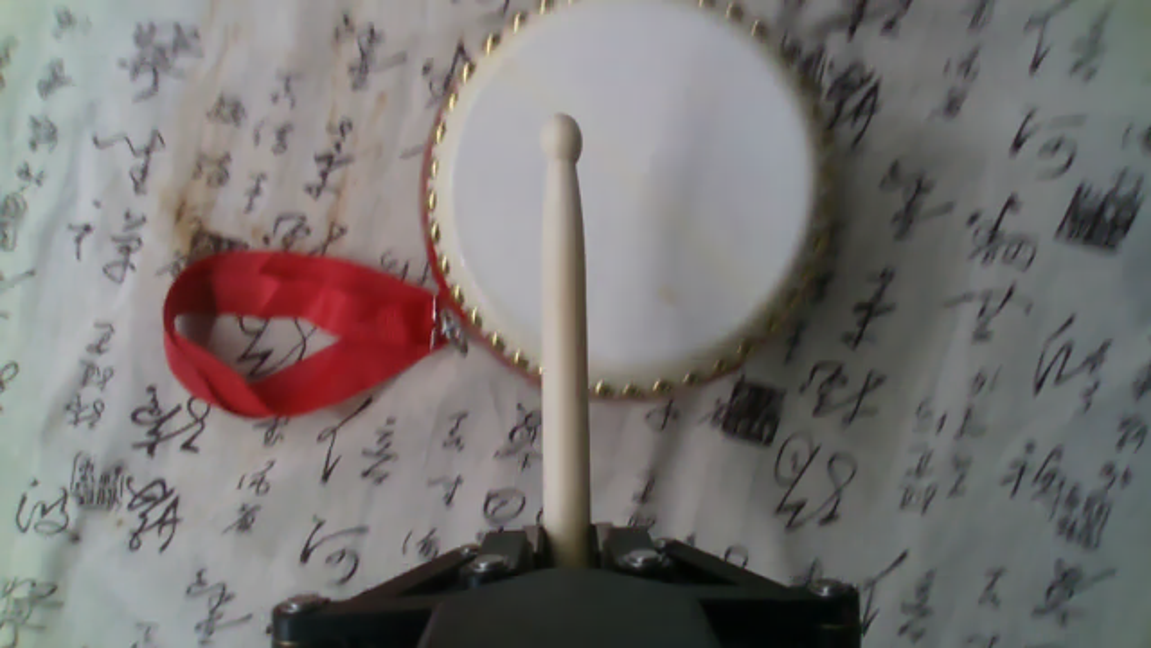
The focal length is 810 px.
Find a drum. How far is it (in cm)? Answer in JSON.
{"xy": [680, 92], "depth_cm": 31.6}
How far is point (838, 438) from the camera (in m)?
0.438
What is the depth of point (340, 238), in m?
0.437
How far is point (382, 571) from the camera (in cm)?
44.4
